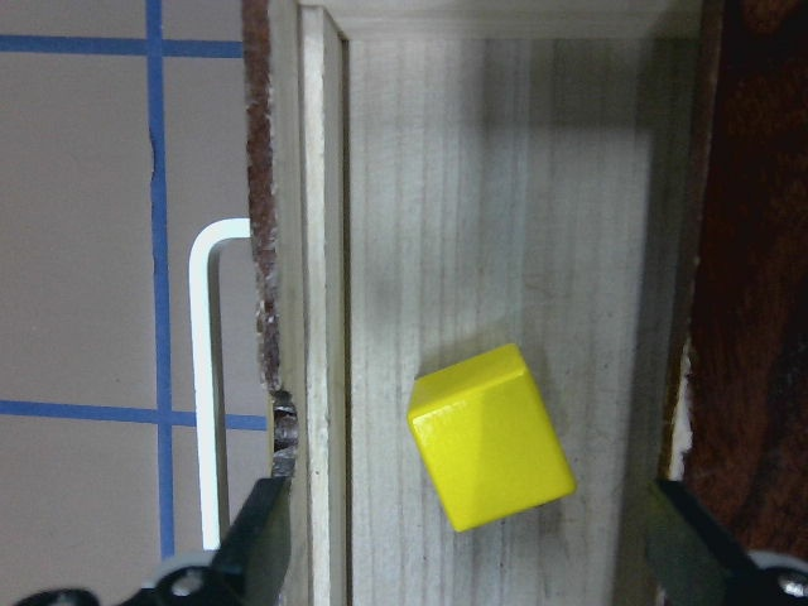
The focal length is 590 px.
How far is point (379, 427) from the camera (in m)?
0.263
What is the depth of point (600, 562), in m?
0.266
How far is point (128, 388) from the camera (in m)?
0.404
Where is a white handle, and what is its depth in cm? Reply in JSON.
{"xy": [203, 264], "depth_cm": 22.2}
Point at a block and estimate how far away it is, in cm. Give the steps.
Location: (489, 447)
Edges: (456, 365), (515, 512)
Span in pixels = √((515 - 456)² + (512 - 365)²) = 158 px
Actual span ≈ 6.0 cm
Depth = focal length · actual span / span in pixels = 590 · 6.0 / 158 = 22.4 cm
